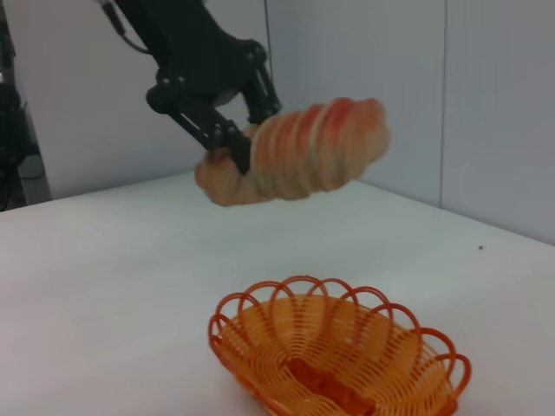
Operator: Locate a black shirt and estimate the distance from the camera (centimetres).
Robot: Can't see any black shirt.
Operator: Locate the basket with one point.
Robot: (x=338, y=355)
